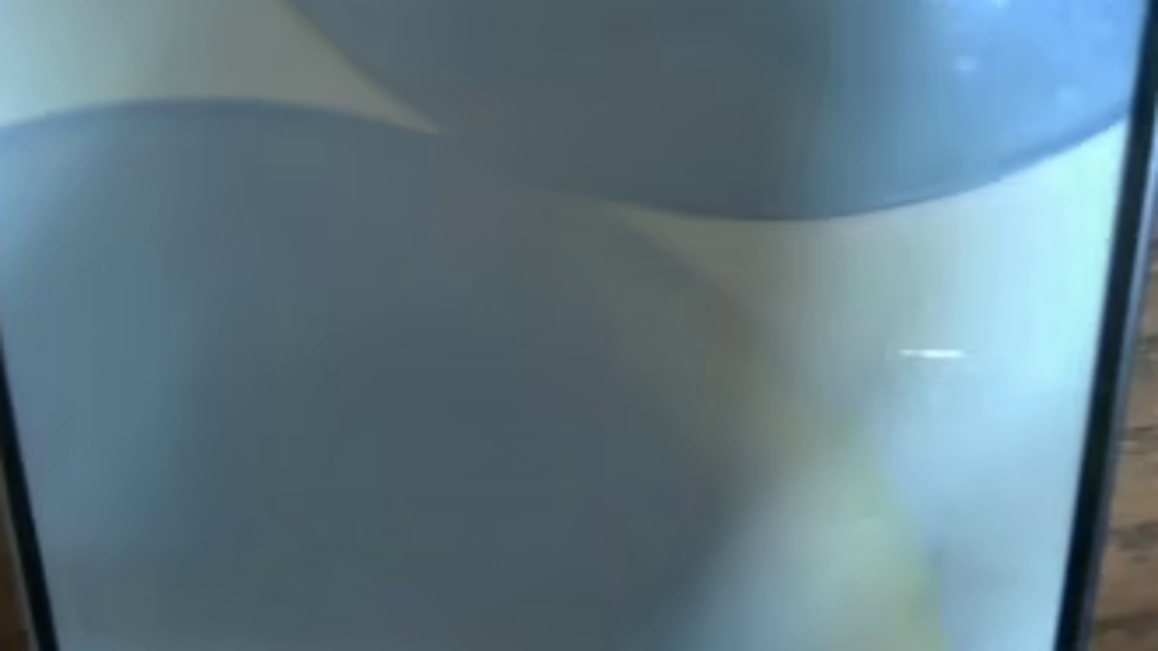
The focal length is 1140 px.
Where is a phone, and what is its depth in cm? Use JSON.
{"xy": [554, 183], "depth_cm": 7.1}
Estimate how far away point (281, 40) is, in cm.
6.8
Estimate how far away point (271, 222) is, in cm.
7.2
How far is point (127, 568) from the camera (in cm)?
8.0
